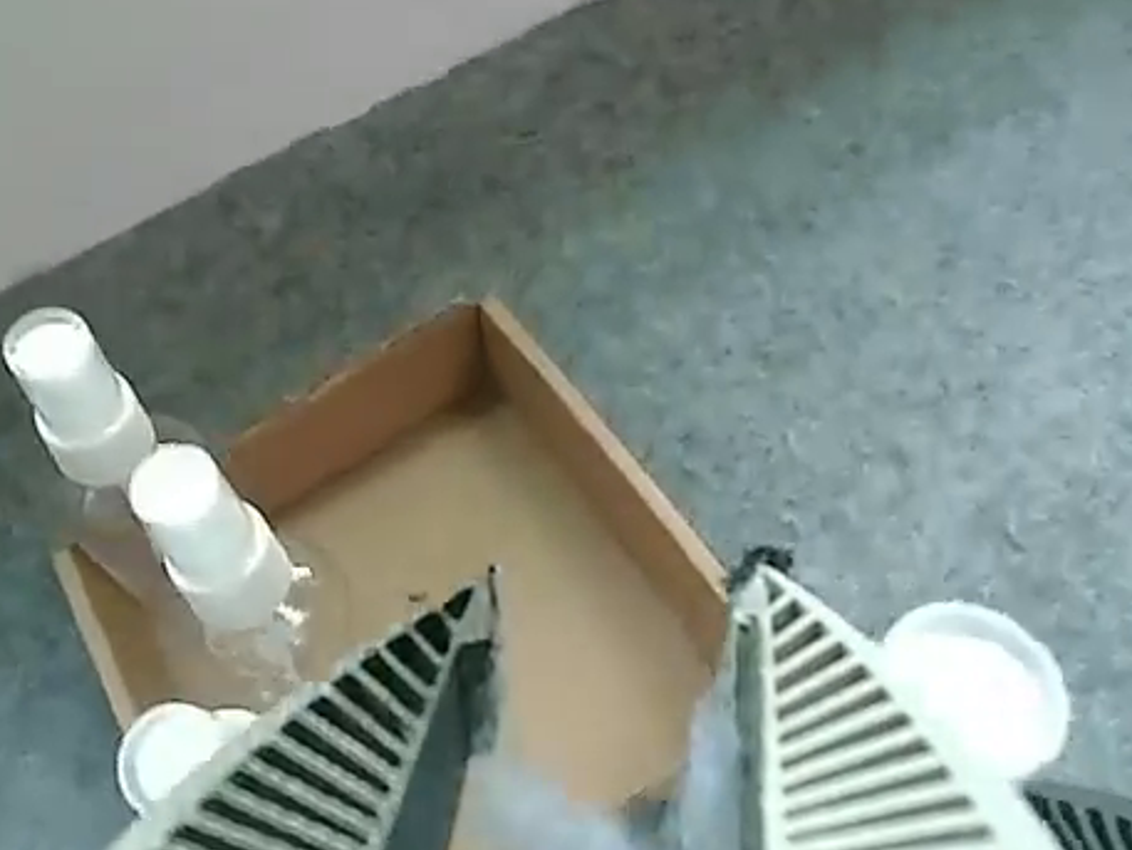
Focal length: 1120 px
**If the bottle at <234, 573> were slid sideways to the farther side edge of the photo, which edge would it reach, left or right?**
right

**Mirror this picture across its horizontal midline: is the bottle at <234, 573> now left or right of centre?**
left

